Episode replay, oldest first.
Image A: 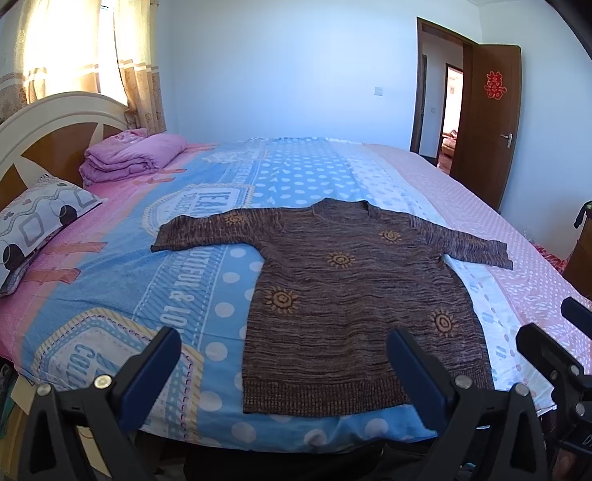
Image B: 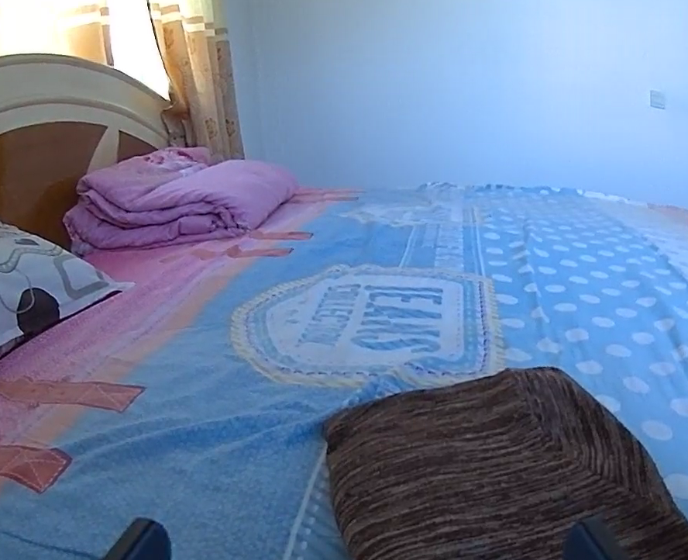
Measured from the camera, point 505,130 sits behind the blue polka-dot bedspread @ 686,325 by 171.3 centimeters.
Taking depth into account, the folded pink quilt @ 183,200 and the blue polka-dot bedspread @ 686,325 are 98.8 centimeters apart.
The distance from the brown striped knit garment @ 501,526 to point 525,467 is 5.0 centimeters.
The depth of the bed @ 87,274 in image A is 38.2 centimeters.
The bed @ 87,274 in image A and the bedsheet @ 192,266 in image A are 25.2 centimeters apart.
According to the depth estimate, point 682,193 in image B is 206.4 centimeters from the camera.
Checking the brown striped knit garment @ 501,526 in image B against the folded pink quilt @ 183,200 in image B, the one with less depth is the brown striped knit garment.
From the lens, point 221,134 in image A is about 229.9 centimeters away.
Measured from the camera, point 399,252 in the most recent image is 80.8 centimeters away.
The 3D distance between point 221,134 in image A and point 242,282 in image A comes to 231.9 centimeters.
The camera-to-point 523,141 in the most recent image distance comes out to 221.7 centimeters.
